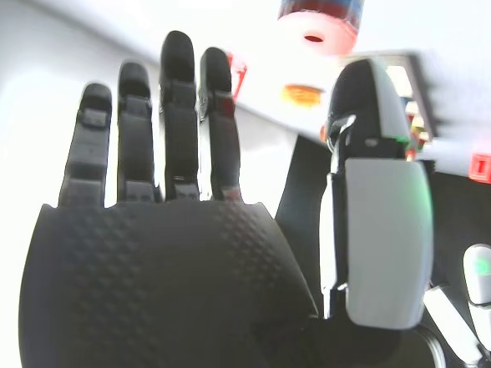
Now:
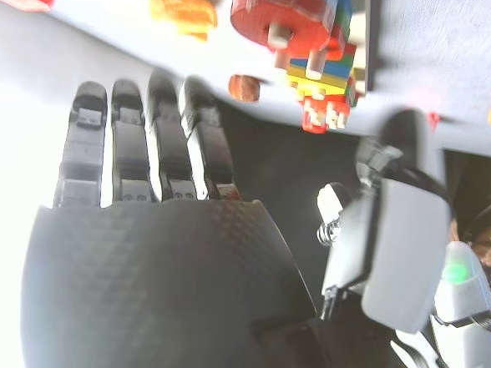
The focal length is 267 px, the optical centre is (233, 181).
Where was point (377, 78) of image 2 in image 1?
[439, 129]
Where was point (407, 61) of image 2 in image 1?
[458, 120]
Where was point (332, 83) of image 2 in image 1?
hidden
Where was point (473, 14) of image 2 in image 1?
[486, 98]
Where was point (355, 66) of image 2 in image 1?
[416, 125]
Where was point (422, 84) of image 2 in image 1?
[479, 135]
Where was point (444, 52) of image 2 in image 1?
[482, 116]
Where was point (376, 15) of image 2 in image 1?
[424, 97]
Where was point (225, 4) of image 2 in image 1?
[328, 91]
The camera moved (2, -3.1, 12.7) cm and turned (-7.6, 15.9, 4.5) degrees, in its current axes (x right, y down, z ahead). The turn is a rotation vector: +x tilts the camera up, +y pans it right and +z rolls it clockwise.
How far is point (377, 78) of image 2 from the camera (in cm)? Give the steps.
In image 1: (439, 129)
Lens distortion: too large to triangulate
Depth by eye ≈ 25.7 cm
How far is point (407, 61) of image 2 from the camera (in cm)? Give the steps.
In image 1: (458, 120)
Lens distortion: too large to triangulate
Depth by eye ≈ 20.6 cm
